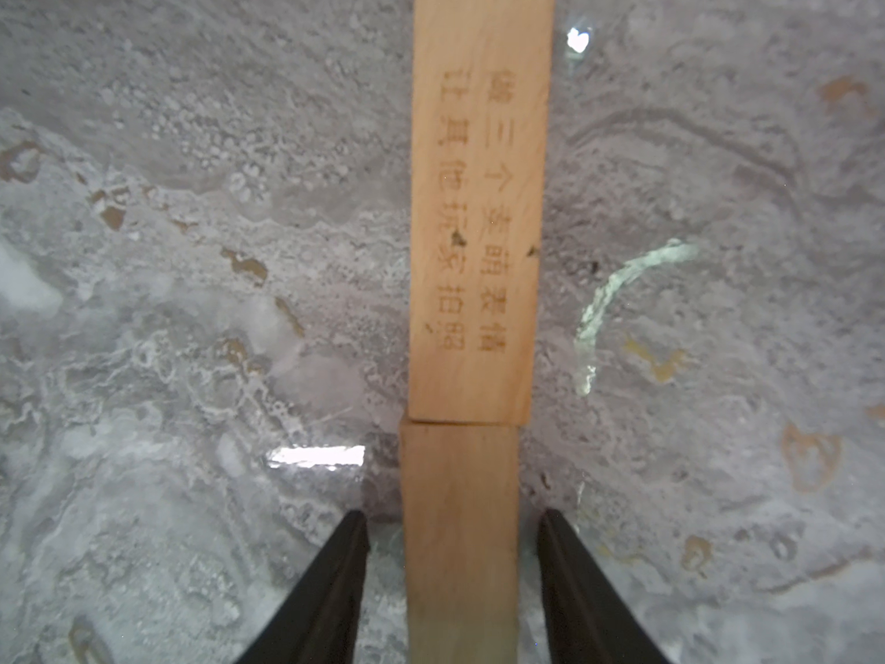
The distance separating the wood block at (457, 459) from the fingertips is 2.7 cm.
